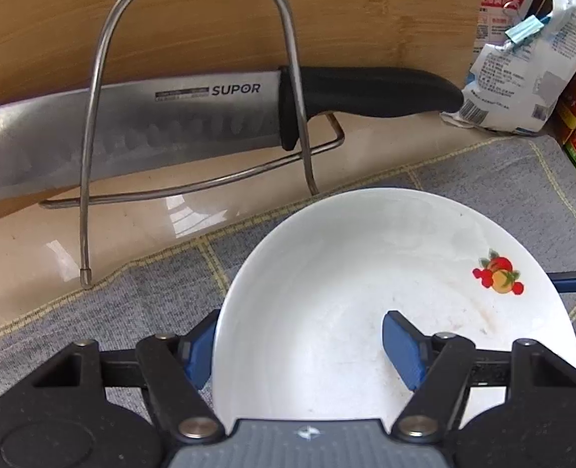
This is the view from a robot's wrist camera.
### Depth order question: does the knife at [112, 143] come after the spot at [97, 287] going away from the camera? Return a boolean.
false

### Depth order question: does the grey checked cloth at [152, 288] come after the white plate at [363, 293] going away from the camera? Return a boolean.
true

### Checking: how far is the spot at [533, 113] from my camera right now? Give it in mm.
roughly 272 millimeters

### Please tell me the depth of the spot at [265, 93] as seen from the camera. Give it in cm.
roughly 16.1 centimeters

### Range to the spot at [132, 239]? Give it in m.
roughly 0.202 meters

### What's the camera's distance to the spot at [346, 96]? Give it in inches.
roughly 6.9 inches

